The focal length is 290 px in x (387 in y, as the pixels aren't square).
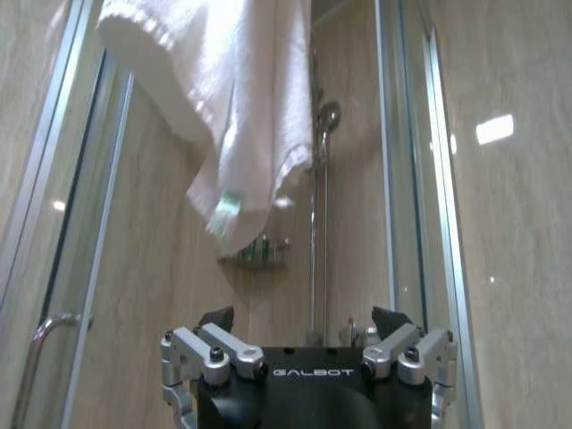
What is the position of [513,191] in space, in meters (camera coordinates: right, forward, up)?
(0.617, 0.790, 0.056)

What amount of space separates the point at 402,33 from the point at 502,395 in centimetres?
71.0

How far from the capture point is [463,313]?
0.773 meters

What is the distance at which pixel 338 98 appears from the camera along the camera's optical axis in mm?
1212

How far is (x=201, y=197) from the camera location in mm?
386

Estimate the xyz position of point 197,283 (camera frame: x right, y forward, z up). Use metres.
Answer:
(-0.352, 1.127, -0.189)

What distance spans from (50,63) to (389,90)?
3.086 ft

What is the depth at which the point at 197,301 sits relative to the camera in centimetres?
111.9

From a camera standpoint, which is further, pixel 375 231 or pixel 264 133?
pixel 375 231

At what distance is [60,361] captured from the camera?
0.415 metres

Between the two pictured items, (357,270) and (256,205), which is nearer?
(256,205)

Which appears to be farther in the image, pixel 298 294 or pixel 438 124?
pixel 298 294

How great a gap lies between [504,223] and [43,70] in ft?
4.366

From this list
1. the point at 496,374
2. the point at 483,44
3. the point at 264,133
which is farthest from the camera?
the point at 483,44

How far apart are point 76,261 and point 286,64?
400mm

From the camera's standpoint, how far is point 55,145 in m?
0.794

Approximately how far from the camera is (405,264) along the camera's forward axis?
0.519 metres

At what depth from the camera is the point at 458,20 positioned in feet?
3.222

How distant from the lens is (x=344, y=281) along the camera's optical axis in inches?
41.57

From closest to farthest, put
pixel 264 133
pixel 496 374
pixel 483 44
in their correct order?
pixel 264 133
pixel 496 374
pixel 483 44

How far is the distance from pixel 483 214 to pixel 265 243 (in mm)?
788

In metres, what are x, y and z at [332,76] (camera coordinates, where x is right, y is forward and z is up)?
(0.188, 1.259, 0.463)

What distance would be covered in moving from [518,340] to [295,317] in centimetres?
70.7
